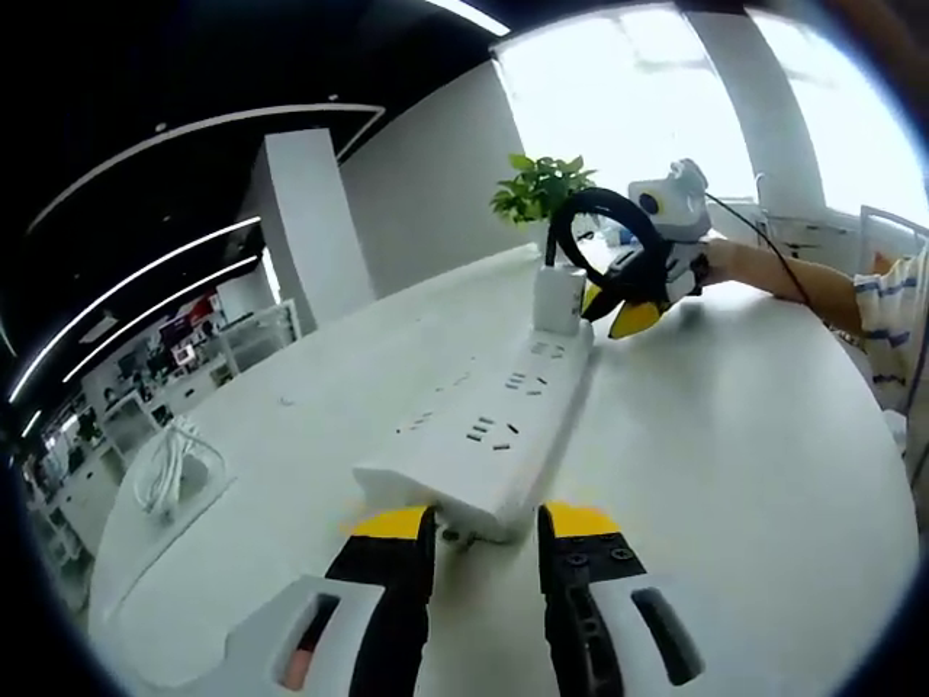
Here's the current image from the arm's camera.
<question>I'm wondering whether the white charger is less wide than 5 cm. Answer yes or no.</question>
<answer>Yes.</answer>
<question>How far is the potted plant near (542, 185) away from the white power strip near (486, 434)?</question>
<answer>Around 90.0 cm.</answer>
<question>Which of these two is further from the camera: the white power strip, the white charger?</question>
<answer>The white charger.</answer>
